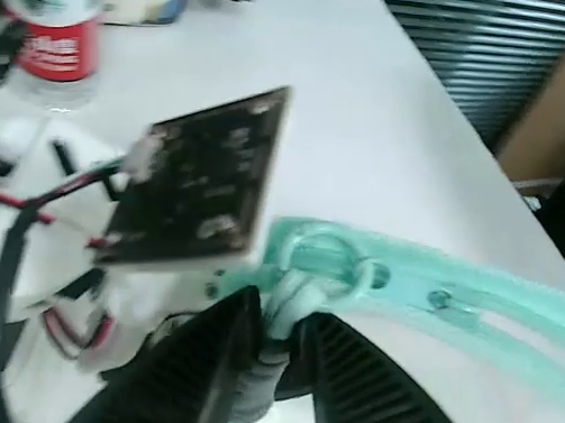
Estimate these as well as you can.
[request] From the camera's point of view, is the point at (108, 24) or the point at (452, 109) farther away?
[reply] point at (452, 109)
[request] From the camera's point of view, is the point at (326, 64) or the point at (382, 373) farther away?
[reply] point at (326, 64)
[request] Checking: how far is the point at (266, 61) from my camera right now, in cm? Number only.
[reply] 51.5
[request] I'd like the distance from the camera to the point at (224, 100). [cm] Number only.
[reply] 46.2
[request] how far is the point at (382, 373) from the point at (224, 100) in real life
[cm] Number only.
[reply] 39.2
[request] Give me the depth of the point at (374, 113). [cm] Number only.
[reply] 52.6
